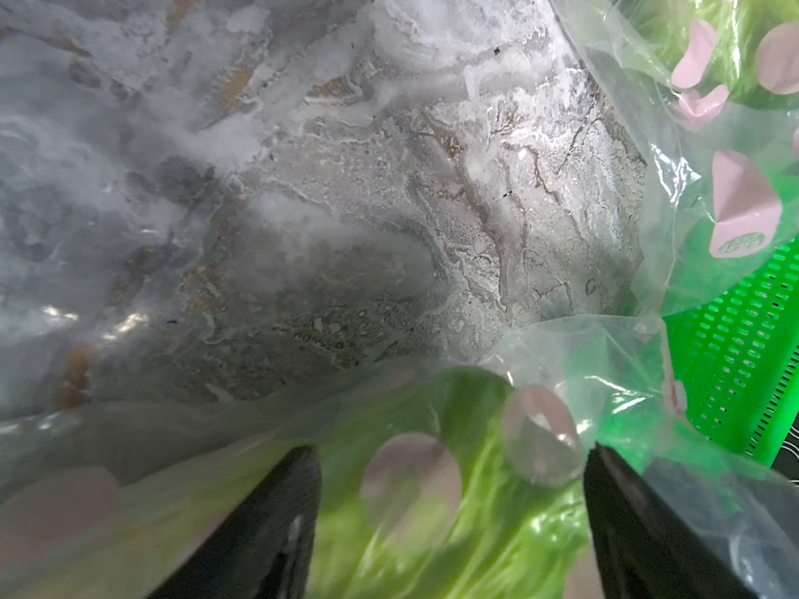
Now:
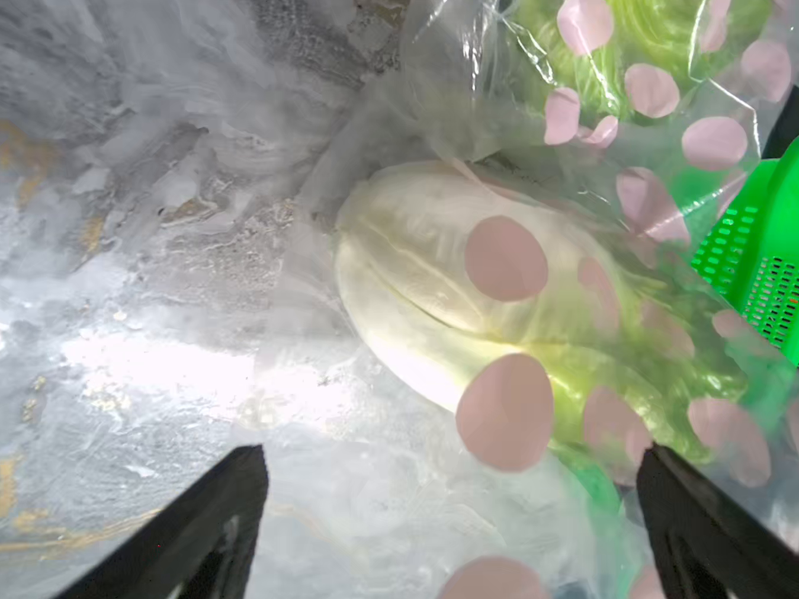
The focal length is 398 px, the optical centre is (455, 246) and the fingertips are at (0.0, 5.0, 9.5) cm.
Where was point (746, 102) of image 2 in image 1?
out of view
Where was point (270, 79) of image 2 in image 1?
out of view
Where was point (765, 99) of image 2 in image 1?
out of view
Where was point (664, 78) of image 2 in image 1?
out of view
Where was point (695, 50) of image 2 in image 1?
out of view
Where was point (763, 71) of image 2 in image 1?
out of view
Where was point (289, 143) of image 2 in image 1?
[442, 42]
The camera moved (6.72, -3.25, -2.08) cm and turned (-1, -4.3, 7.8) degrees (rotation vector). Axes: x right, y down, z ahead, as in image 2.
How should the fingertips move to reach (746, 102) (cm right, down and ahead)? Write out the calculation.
Same point in image 1: out of view, so can't triangulate
Depth by eye ≈ 18.4 cm
Right of the camera ≈ 13.5 cm
Down from the camera ≈ -6.3 cm
From the fingertips = (right, down, depth) - fingertips = (13.5, -6.3, 18.4) - (0.0, 5.0, 9.5) = (13.5, -11.3, 8.9) cm
Between the fingers? no
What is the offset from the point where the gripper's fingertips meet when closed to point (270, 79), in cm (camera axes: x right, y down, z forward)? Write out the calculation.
Same point in image 1: out of view, so can't triangulate
Depth by eye ≈ 15.9 cm
Right of the camera ≈ -7.4 cm
Down from the camera ≈ -6.2 cm
From the fingertips = (right, down, depth) - fingertips = (-7.4, -6.2, 15.9) - (0.0, 5.0, 9.5) = (-7.4, -11.2, 6.4) cm
Between the fingers? no
